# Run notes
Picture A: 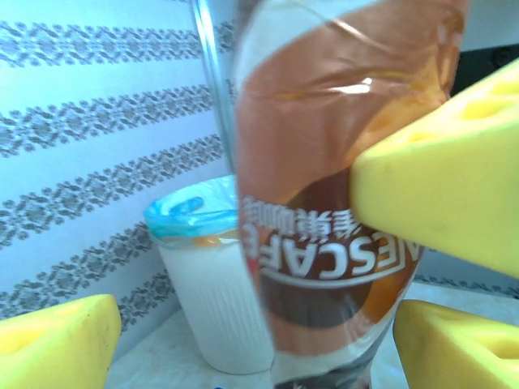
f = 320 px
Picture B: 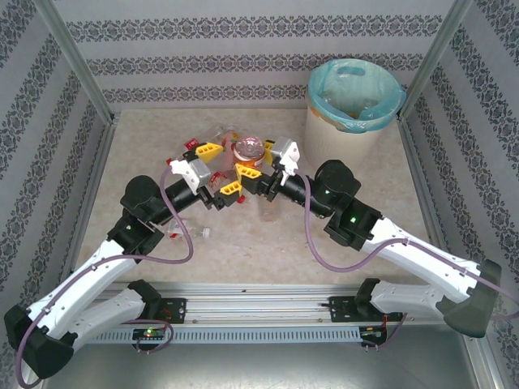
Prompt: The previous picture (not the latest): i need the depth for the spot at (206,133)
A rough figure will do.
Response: Approx. 87 centimetres

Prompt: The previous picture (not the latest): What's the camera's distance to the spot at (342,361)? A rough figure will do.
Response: Approx. 9 centimetres

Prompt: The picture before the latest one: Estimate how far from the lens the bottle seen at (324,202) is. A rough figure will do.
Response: Approx. 7 centimetres

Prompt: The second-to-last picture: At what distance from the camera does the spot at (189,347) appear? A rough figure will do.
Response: Approx. 64 centimetres

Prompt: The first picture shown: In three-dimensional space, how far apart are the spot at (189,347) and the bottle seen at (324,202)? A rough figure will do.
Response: Approx. 66 centimetres

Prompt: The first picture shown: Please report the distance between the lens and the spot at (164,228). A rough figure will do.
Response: Approx. 46 centimetres

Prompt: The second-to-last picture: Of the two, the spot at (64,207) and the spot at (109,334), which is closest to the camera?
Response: The spot at (109,334)

